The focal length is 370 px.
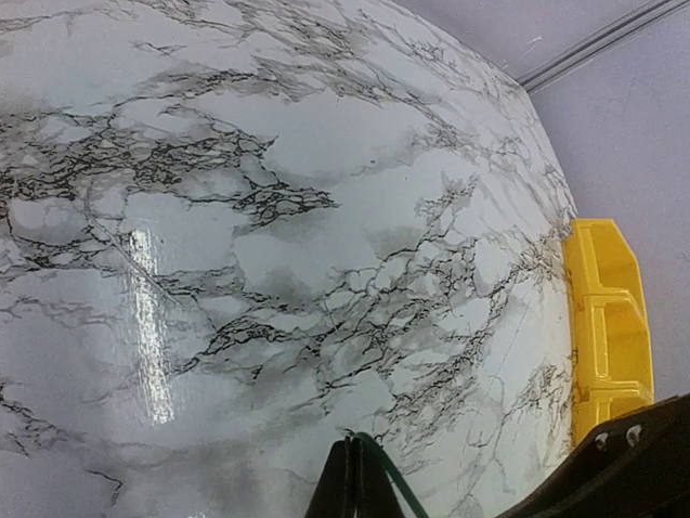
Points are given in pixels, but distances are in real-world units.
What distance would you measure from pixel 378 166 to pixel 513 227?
7.75 inches

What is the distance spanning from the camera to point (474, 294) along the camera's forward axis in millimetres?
287

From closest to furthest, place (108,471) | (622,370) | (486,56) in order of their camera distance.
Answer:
(108,471) → (622,370) → (486,56)

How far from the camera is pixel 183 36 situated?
0.20m

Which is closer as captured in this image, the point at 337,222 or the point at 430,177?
the point at 337,222

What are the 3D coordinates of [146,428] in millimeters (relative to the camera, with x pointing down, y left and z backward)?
(71, 84, -127)

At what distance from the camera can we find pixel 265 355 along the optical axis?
17.0 centimetres

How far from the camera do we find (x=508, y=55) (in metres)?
0.58

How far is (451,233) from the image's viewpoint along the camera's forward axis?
0.29 metres

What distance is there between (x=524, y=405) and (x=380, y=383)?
177 millimetres

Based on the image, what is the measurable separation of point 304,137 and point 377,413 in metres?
0.18

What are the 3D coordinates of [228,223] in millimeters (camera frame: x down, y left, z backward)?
(-18, 60, -180)

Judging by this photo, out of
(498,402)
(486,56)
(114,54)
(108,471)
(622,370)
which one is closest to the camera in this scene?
(108,471)

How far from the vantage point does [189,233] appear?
0.17 meters

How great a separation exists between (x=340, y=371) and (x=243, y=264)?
7.7 cm

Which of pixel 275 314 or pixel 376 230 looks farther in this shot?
pixel 376 230

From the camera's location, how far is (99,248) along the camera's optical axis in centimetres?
13.8

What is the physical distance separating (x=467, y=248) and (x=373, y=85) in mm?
165

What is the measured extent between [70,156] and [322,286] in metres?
0.15

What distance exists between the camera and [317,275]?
0.20 meters

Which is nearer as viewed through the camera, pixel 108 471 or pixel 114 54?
pixel 108 471

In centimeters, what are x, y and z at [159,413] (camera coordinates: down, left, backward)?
(6.5, 7.9, -13.3)

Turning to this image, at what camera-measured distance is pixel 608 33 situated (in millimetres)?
494
